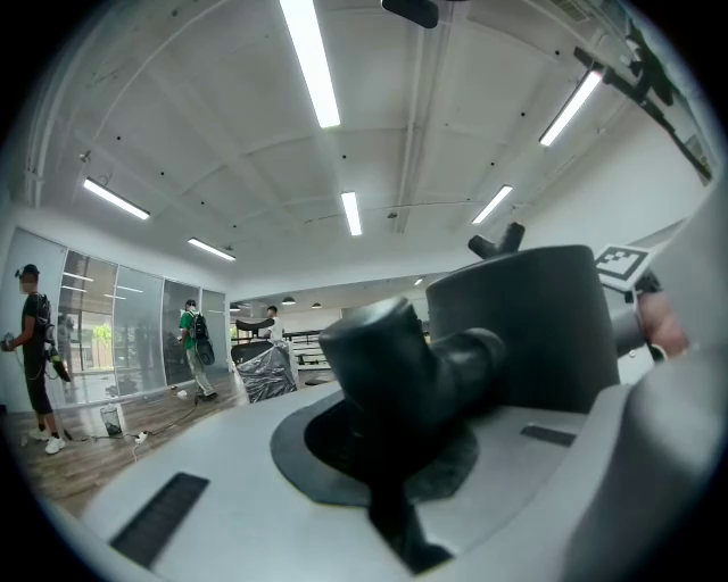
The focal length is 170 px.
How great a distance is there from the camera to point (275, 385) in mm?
1159

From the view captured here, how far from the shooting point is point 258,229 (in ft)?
12.265

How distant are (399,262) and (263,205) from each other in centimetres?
337.5

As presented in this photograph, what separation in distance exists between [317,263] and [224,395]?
3.513m

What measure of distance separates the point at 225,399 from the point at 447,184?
17.802 ft

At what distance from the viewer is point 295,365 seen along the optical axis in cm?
140.8

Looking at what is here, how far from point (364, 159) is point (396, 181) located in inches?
29.76

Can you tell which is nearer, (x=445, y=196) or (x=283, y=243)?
(x=445, y=196)

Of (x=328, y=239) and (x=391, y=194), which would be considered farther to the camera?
(x=328, y=239)

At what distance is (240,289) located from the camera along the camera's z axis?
14.367ft

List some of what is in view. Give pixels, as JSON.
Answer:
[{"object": "spout", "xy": [393, 364]}]

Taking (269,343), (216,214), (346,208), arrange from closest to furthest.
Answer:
(269,343) → (346,208) → (216,214)

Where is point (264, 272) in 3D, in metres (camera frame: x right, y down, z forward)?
(-2.771, -0.537, 4.384)

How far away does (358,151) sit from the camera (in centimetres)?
221.5

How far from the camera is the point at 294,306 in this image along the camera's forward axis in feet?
17.410

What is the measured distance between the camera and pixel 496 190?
2.717 meters

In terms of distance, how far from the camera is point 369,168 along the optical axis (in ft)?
8.346

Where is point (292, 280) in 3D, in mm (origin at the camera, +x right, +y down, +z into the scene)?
(-1868, -297, 4320)
